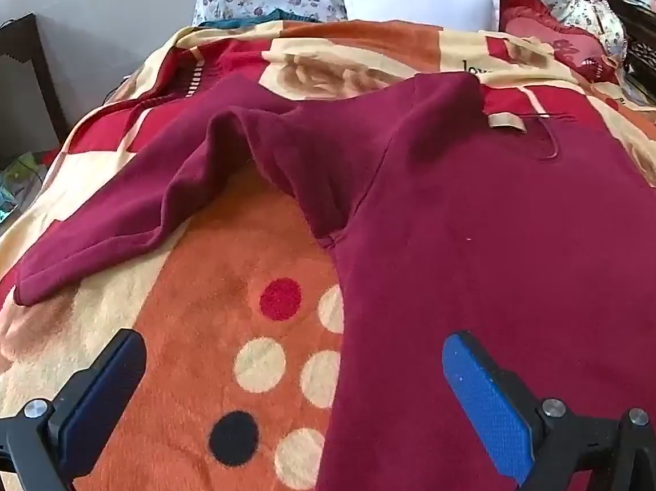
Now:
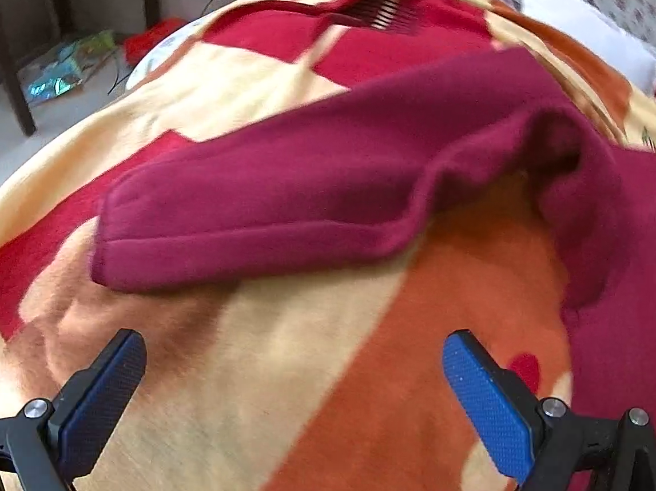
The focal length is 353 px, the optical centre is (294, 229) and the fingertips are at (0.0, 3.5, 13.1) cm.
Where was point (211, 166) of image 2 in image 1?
[68, 229]
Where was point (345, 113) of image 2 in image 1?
[134, 172]
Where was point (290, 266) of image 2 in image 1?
[102, 265]
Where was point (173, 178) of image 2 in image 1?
[46, 242]
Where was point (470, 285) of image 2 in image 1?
[221, 246]
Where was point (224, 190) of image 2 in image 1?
[70, 239]
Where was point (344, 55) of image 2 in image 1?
[146, 131]
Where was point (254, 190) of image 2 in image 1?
[83, 234]
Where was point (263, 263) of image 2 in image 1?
[86, 267]
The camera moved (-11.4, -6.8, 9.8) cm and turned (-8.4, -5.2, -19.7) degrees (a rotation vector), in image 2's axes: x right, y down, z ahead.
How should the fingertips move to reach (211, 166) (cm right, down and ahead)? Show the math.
Same point in image 1: (68, 229)
Lens distortion: too large to triangulate
Depth ≈ 16.5 cm
Right of the camera ≈ -4.0 cm
Down from the camera ≈ -3.1 cm
From the fingertips = (right, down, depth) - fingertips = (-4.0, -3.1, 16.5) - (0.0, 3.5, 13.1) = (-4.0, -6.6, 3.4) cm
Between the fingers? no
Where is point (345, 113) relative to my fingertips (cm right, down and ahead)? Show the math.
Same point in image 1: (134, 172)
Lens distortion: too large to triangulate
Depth ≈ 18.6 cm
Right of the camera ≈ 2.8 cm
Down from the camera ≈ -6.4 cm
From the fingertips = (right, down, depth) - fingertips = (2.8, -6.4, 18.6) - (0.0, 3.5, 13.1) = (2.8, -9.9, 5.5) cm
Between the fingers? no
